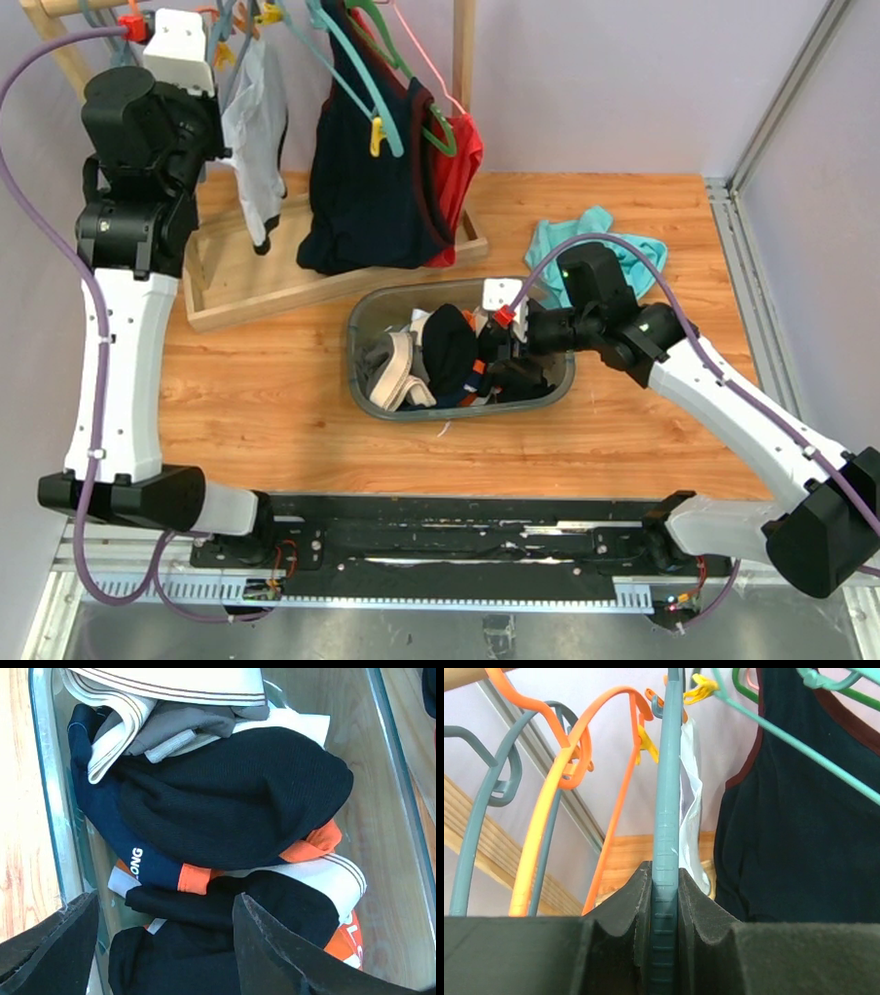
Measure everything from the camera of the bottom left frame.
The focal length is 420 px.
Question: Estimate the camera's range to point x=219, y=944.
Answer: 26 centimeters

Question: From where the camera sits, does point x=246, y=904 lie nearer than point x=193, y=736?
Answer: yes

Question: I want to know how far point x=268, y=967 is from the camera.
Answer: 9 centimeters

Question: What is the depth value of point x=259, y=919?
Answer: 12 centimeters

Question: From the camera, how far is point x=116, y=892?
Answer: 31 centimeters

